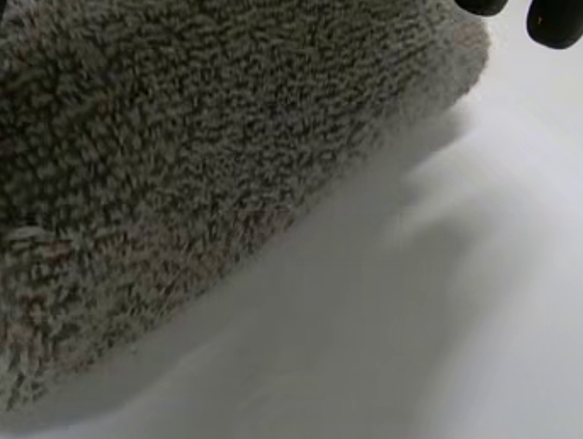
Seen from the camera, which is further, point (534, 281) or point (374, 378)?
point (534, 281)

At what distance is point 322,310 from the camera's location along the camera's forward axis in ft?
0.75

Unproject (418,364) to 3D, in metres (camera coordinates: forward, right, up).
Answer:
(0.223, 0.042, -0.047)

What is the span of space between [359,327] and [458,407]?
0.04m

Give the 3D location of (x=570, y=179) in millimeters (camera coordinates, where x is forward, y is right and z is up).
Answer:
(322, 134, 19)

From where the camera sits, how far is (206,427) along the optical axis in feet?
0.62

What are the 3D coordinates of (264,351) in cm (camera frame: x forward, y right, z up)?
(21.1, -0.8, -4.1)

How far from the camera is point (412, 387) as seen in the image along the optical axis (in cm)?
21.7

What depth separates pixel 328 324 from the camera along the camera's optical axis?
0.739 feet

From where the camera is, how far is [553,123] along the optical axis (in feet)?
1.17

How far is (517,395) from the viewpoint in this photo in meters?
0.23

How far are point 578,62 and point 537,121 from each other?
0.345 ft

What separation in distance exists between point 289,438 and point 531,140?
0.698 ft

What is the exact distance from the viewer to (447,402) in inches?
8.52

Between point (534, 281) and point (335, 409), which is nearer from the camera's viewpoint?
point (335, 409)

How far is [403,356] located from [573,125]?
204mm

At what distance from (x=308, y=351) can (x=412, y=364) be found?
35 mm

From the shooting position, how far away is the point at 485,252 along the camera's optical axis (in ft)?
0.89

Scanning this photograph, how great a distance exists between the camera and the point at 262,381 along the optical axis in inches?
8.04
